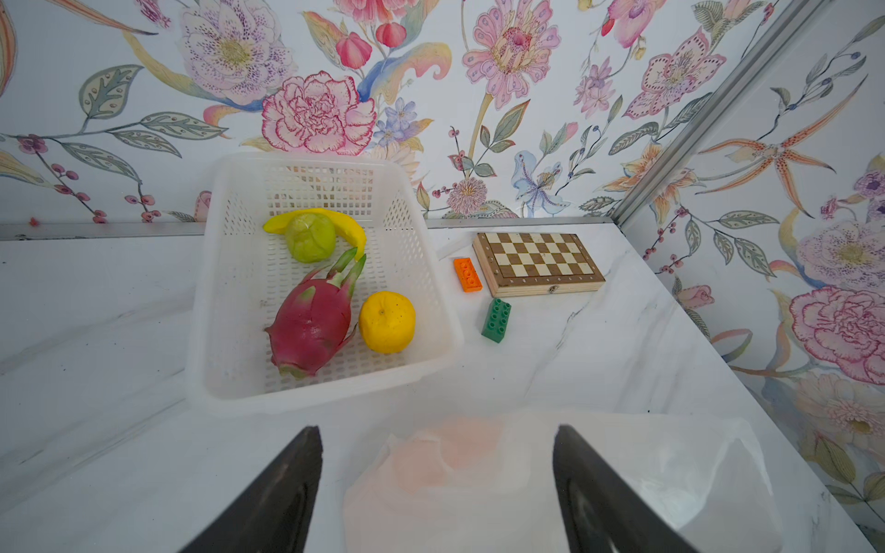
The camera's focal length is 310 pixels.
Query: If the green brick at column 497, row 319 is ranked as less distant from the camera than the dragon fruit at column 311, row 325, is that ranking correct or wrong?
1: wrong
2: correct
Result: 1
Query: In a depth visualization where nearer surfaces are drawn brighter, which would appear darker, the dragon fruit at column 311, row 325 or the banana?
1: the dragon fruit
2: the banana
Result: 2
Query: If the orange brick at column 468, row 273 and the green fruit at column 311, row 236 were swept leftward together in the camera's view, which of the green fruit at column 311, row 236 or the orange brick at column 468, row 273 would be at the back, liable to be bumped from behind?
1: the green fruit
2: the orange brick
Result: 2
